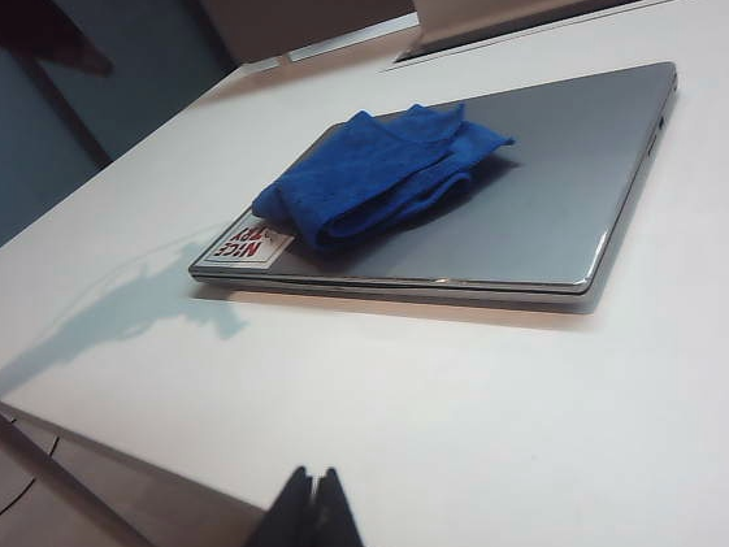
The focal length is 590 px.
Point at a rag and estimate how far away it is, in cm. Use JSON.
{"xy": [378, 174], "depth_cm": 38.8}
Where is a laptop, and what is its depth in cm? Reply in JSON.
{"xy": [560, 202], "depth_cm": 33.0}
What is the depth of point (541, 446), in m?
0.24
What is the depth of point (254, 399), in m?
0.34
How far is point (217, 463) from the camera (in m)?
0.31
